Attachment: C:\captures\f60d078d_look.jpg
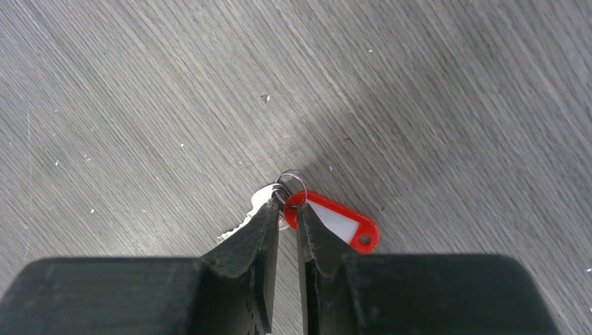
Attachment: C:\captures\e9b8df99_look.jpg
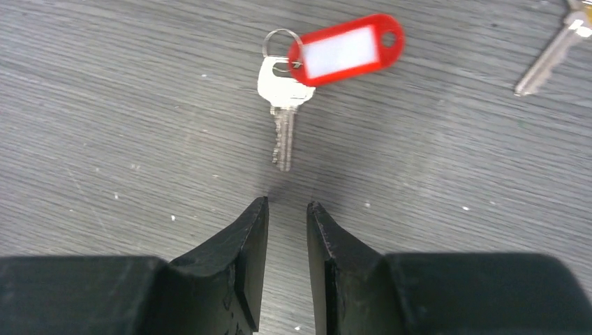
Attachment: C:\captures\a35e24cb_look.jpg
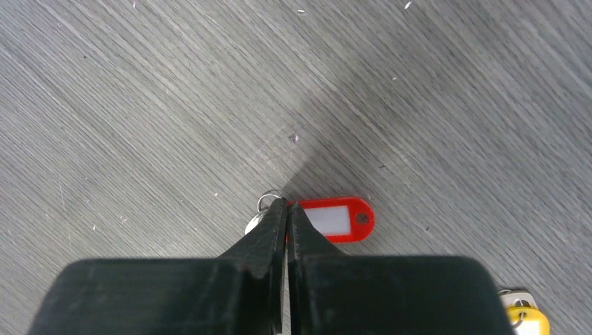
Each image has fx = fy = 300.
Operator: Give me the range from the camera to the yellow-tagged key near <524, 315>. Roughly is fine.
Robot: Its depth is about 6 in.
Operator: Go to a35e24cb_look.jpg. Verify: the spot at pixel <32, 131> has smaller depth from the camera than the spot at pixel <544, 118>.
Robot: Nope
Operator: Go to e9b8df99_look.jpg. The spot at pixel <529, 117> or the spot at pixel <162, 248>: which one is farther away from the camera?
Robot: The spot at pixel <162, 248> is the farther one.
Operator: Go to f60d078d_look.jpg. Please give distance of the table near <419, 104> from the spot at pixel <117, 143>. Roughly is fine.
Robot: ~6 in
